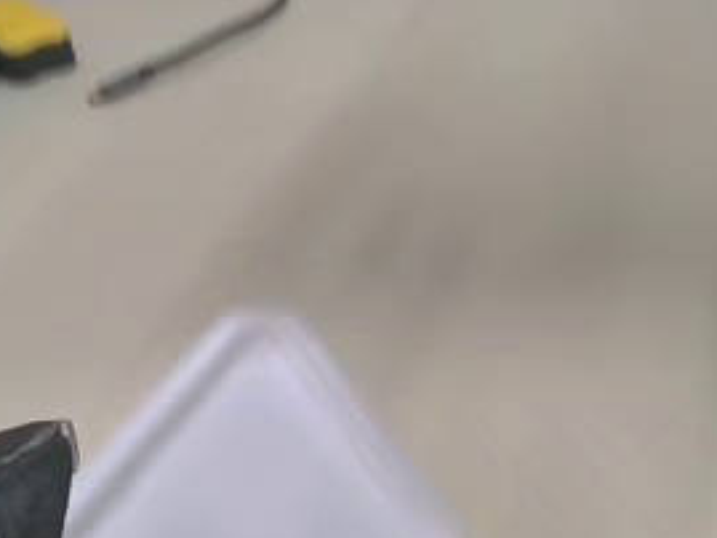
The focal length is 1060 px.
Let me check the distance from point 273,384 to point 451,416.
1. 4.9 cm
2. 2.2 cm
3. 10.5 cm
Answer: 3. 10.5 cm
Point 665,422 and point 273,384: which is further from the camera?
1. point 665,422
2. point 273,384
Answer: 1. point 665,422
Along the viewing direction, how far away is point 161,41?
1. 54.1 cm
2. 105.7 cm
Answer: 1. 54.1 cm
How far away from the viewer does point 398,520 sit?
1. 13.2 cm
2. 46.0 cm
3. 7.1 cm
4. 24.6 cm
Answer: 4. 24.6 cm
